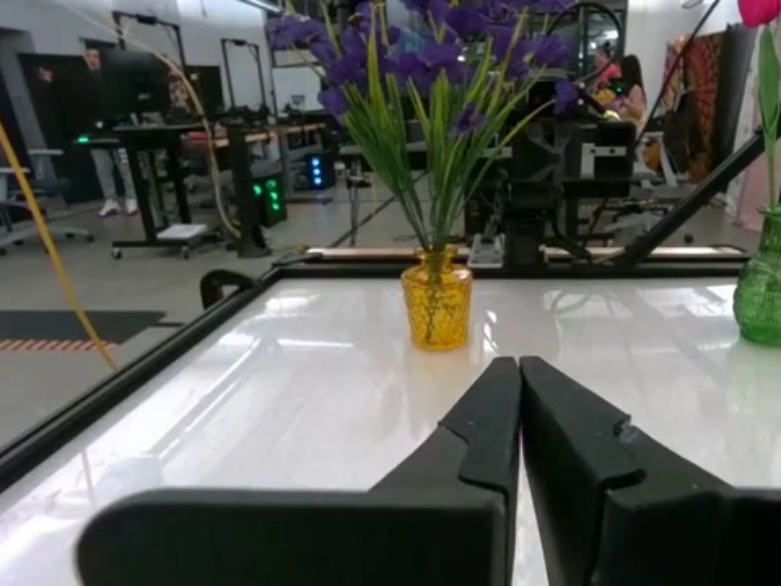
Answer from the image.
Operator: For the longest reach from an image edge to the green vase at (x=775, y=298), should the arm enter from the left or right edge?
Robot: Left.
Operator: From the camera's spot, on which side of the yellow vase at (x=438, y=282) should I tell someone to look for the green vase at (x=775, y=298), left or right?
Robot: Right.
